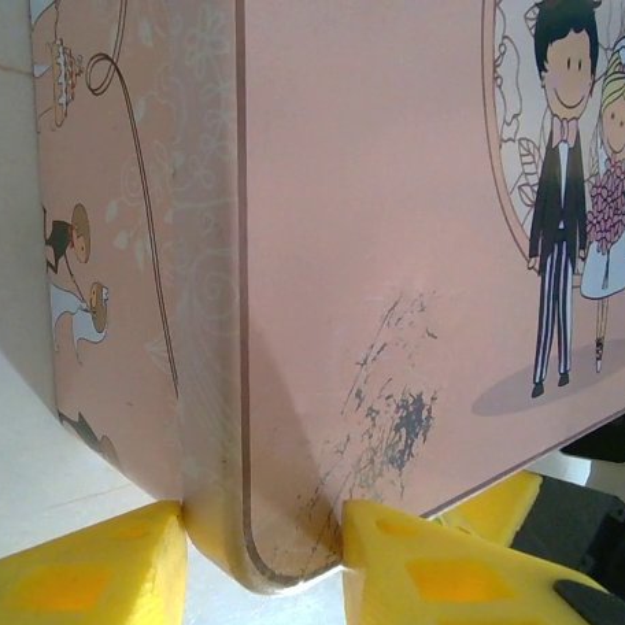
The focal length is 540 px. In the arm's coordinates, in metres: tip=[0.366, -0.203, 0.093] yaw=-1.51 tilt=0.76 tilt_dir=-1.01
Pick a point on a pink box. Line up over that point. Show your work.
Pink box: pixel (388, 274)
Going straight down, the gripper lands at: (260, 528)
Gap right in the picture ≈ 0.024 m
Gap up in the picture ≈ 0.044 m
Picture right, in the arm's axes = (cos(yaw), sin(yaw)) = (cos(-1.51), sin(-1.51)) = (0.061, -0.998)
Picture up, in the arm's axes = (-sin(yaw), cos(yaw)) = (0.998, 0.061)
Move = gap right × picture right + gap up × picture up = 0.024 × (0.061, -0.998) + 0.044 × (0.998, 0.061) = (0.045, -0.021) m
Goal = tip + move = (0.366, -0.203) + (0.045, -0.021) = (0.411, -0.224) m
Length of the move = √(0.045² + (-0.021)²) = 0.050 m
Already lined up (within 0.02 m)? 0.050 ≥ 0.02, so no
